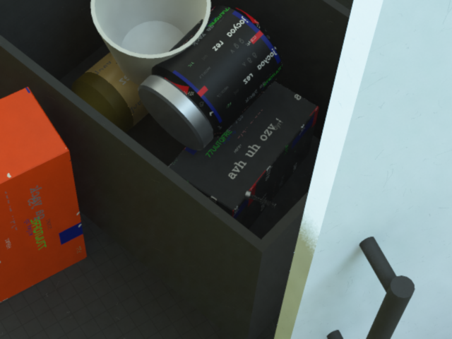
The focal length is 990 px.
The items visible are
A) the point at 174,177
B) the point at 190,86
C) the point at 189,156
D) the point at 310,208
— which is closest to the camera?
the point at 310,208

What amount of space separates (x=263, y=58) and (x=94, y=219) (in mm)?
200

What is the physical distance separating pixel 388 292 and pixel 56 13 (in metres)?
0.480

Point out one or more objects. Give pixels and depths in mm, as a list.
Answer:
- box (253, 154): 780 mm
- cup (147, 30): 832 mm

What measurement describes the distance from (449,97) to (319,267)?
0.399 feet

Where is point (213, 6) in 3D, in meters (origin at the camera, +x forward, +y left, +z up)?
(0.853, 0.011, 0.141)

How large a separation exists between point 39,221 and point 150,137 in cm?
17.8

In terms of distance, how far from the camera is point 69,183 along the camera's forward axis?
27.71 inches

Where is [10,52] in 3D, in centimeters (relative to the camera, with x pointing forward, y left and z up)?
(70.4, 15.4, 8.3)

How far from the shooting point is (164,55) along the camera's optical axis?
0.736 m

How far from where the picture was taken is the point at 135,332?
778mm

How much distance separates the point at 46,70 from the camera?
871 mm

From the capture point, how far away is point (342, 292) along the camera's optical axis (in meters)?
0.505

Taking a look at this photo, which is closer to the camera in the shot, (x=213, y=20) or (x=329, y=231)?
(x=329, y=231)

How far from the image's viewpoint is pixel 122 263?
2.653 feet

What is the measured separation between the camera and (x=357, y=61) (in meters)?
0.331

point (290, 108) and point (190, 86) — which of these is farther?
point (290, 108)

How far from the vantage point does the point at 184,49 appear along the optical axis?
2.432 feet
